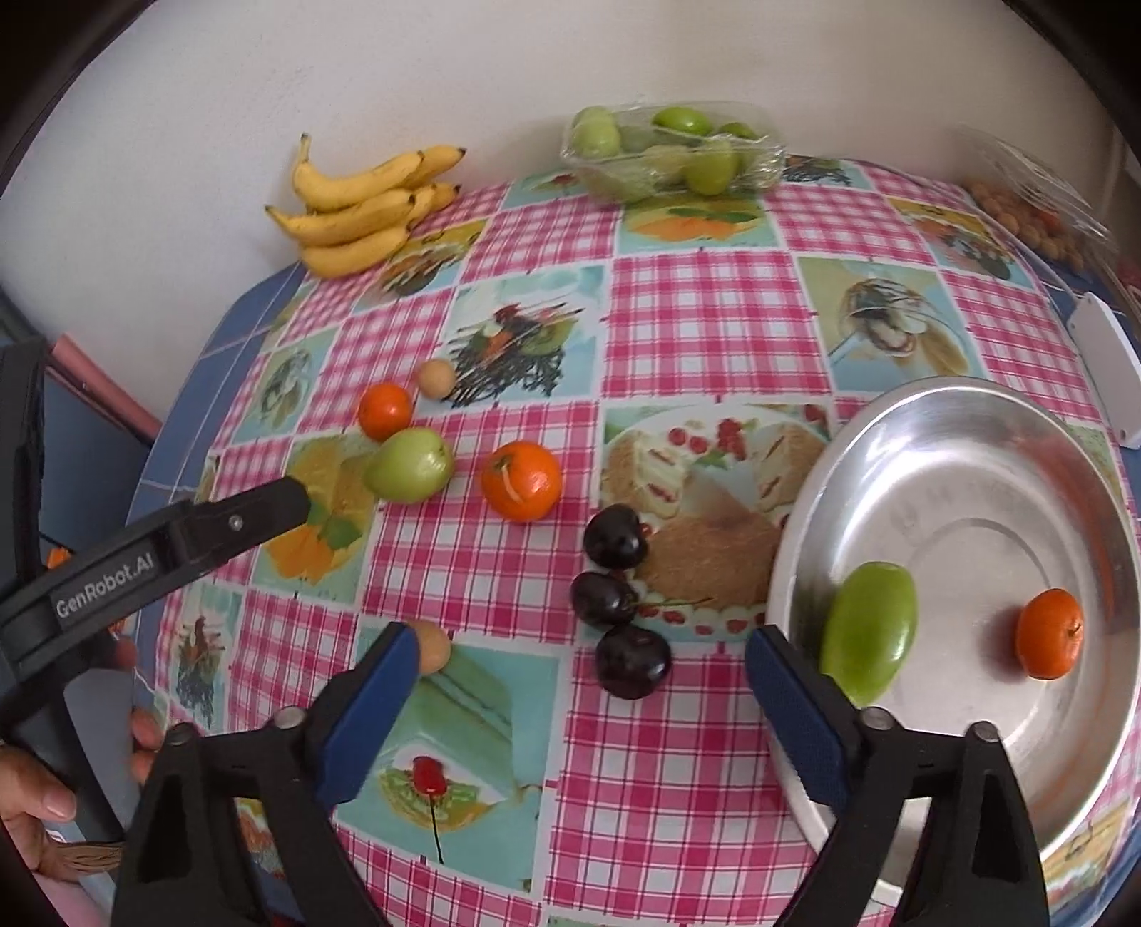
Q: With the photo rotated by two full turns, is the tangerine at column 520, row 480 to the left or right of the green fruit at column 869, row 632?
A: Left.
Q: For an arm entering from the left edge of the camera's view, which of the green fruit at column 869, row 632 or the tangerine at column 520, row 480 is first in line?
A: The tangerine.
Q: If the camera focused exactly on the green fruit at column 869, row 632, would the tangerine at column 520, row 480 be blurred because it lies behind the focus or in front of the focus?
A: Behind the focus.
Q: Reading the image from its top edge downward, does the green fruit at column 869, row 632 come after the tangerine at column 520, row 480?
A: Yes.
